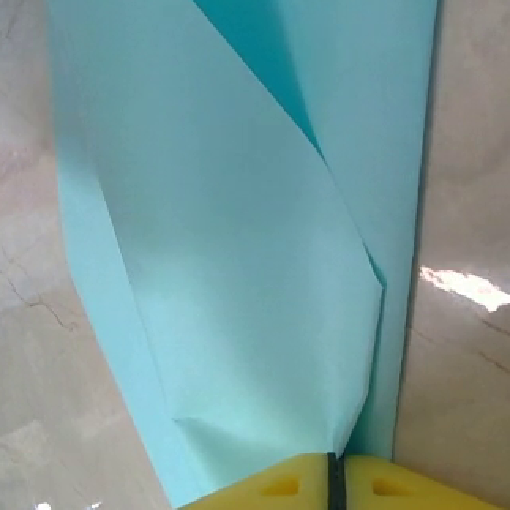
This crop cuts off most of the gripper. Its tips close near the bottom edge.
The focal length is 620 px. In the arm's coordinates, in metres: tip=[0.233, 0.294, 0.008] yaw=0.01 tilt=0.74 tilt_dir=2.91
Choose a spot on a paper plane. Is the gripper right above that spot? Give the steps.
Paper plane: pixel (243, 188)
Spot straight below the gripper: (348, 479)
Gap right in the picture ≈ -0.020 m
Gap up in the picture ≈ 0.043 m
Picture right, in the arm's axes = (cos(yaw), sin(yaw)) = (cos(0.01), sin(0.01)) = (1.000, 0.010)
Picture up, in the arm's axes = (-sin(yaw), cos(yaw)) = (-0.010, 1.000)
Move = gap right · picture right + gap up · picture up = -0.020 · (1.000, 0.010) + 0.043 · (-0.010, 1.000) = (-0.020, 0.043) m
New position = tip + move = (0.233, 0.294) + (-0.020, 0.043) = (0.213, 0.337) m
Length of the move = √((-0.020)² + 0.043²) = 0.047 m
Lined up (within 0.02 m)? 0.047 ≥ 0.02, so no
